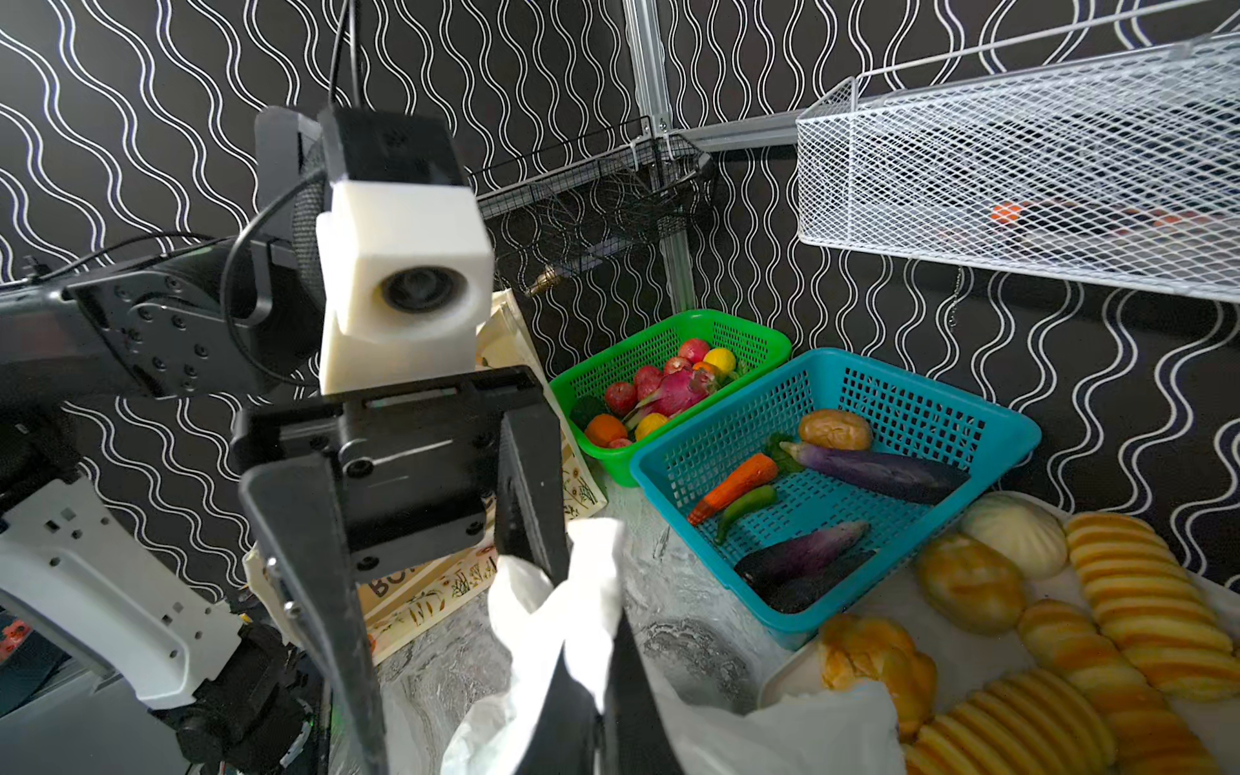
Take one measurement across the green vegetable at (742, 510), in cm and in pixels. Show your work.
Actual size ≈ 8.9 cm
Endpoints: (717, 530), (773, 487)
Size in pixels = √((773 - 717)² + (530 - 487)²) = 71 px
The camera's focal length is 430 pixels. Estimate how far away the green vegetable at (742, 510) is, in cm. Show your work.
Distance = focal length × actual size / size in pixels = 430 × 8.9 / 71 = 53.9 cm
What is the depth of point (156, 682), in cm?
35.6
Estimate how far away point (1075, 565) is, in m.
0.393
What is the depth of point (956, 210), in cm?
30.9
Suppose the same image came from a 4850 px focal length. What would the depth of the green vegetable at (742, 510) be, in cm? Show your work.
Distance = focal length × actual size / size in pixels = 4850 × 8.9 / 71 = 608.0 cm
